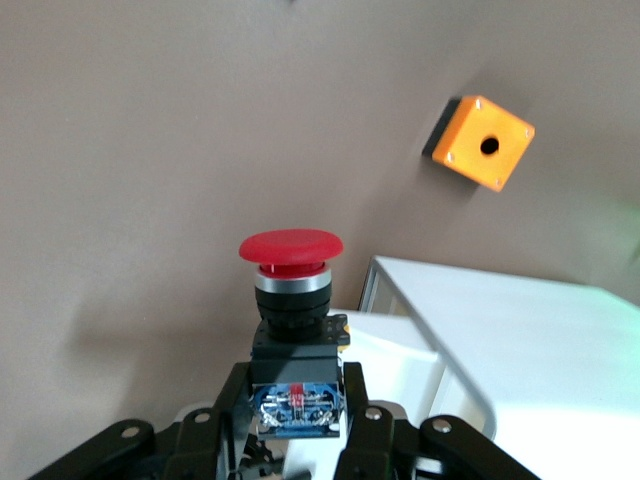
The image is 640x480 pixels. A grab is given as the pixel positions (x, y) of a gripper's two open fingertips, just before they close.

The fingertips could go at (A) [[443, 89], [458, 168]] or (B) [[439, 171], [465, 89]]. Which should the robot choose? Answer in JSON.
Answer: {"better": "B", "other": "finger_hits_object"}

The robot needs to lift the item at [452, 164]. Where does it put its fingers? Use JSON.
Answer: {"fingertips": [[445, 173], [476, 93]]}

